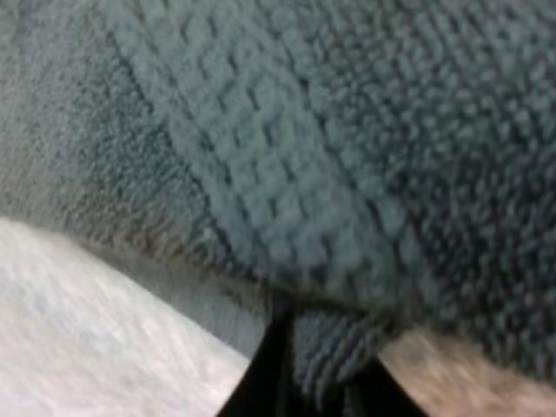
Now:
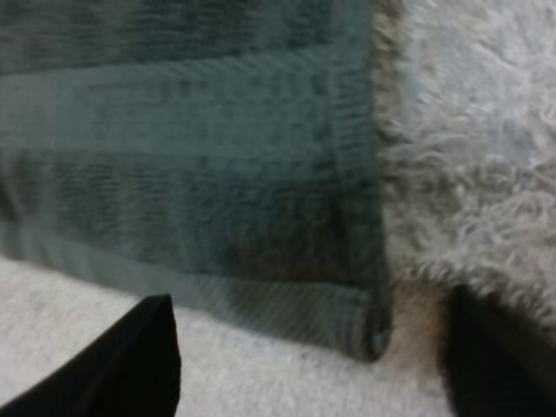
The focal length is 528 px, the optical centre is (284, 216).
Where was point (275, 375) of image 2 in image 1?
out of view
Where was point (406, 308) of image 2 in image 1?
out of view
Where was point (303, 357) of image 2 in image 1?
out of view
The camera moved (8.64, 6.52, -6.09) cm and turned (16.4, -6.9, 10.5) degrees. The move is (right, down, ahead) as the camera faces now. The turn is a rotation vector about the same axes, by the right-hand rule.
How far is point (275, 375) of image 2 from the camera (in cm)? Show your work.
Same point in image 1: out of view, so can't triangulate
Estimated depth ≈ 15.3 cm
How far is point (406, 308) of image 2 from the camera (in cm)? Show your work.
Same point in image 1: out of view, so can't triangulate
Estimated depth ≈ 12.1 cm
